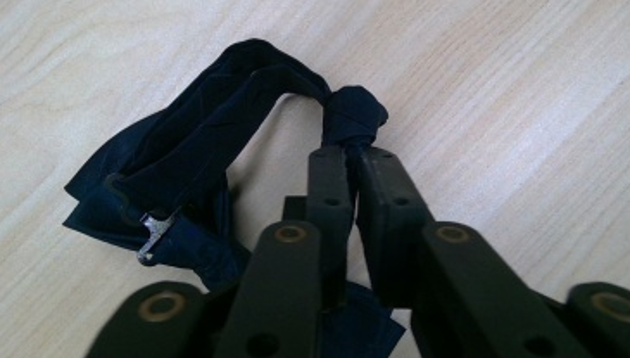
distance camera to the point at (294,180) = 132 millimeters
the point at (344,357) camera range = 123 millimeters
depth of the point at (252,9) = 133 millimeters
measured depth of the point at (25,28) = 136 millimeters
